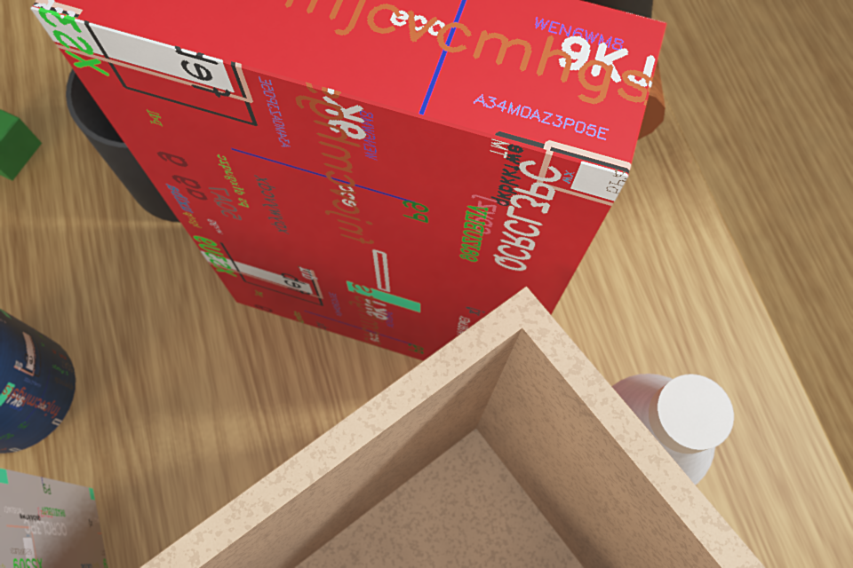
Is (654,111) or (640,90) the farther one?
(654,111)

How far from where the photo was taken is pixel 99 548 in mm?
435

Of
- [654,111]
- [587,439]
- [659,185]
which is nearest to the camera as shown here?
[587,439]

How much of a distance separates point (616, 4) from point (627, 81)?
127 millimetres

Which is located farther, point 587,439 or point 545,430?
point 545,430

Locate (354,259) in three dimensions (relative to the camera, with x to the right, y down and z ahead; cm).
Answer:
(-3.4, -1.2, 34.8)

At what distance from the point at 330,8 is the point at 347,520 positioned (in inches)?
11.28

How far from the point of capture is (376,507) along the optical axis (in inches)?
17.70

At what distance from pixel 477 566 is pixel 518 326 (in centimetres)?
23.2

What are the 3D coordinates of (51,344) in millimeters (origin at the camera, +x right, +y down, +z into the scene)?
(-233, 38, 457)

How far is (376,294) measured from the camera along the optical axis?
1.267ft

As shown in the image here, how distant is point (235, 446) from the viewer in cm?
46.4

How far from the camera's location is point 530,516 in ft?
1.472

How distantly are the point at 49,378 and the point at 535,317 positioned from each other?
31.6 cm

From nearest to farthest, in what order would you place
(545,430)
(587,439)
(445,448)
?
(587,439) < (545,430) < (445,448)

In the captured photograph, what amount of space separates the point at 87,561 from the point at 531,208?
1.091ft

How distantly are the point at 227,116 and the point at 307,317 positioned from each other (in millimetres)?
231

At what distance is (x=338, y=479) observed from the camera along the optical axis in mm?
274

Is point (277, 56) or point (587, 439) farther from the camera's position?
point (587, 439)

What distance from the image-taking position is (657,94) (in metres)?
0.387

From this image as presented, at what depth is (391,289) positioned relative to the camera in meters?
0.372

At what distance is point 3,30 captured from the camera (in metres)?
0.573

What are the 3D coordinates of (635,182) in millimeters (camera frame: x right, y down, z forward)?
(152, -74, 534)
